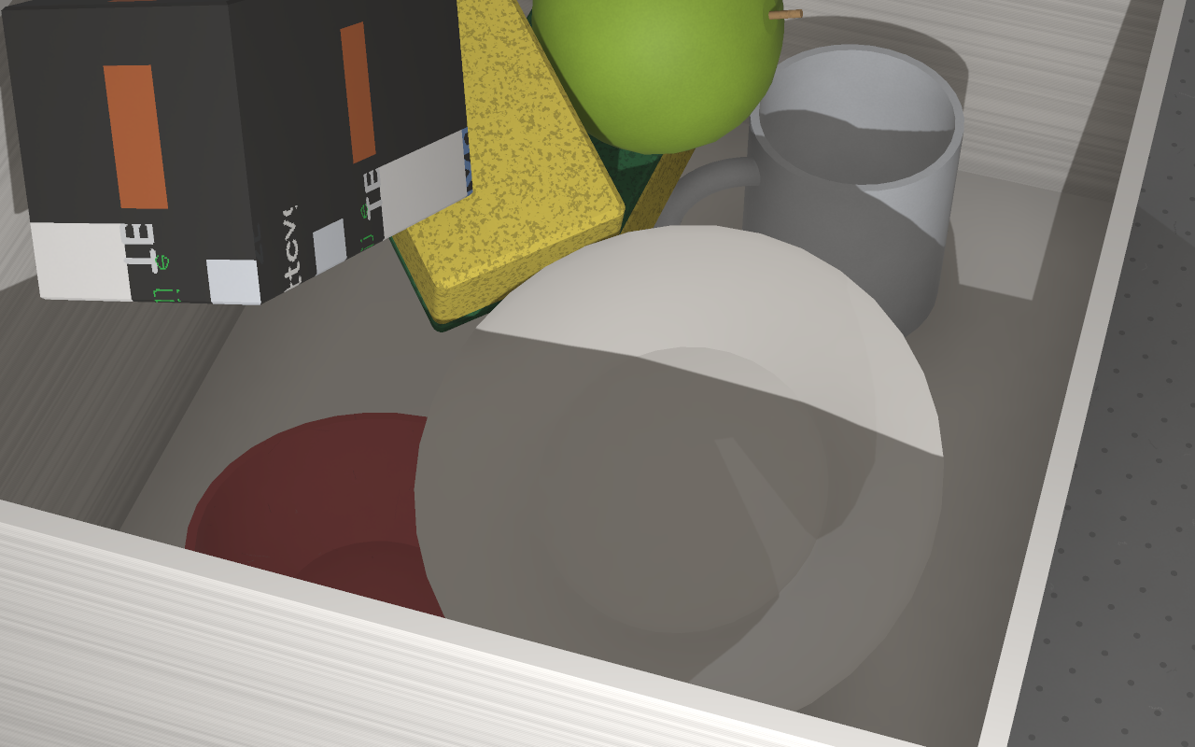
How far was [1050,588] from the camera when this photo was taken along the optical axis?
770mm

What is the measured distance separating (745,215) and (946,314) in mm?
83

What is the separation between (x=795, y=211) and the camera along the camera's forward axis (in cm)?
78.9

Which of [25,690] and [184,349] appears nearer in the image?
[25,690]

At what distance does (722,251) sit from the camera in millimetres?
693

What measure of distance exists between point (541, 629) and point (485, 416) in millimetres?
66

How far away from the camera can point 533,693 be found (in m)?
0.497

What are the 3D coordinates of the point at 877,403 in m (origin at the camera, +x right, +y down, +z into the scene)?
(0.079, 0.009, 0.671)

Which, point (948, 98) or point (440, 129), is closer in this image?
point (440, 129)

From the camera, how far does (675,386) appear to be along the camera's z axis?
69.5cm

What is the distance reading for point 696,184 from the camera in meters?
0.792

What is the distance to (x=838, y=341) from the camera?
679mm

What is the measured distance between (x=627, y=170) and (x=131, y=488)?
0.639ft

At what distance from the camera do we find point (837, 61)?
821mm

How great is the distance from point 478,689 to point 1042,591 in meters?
0.121

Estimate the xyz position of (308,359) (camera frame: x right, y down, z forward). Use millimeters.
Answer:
(-101, -5, 831)

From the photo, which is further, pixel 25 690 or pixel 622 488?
pixel 622 488
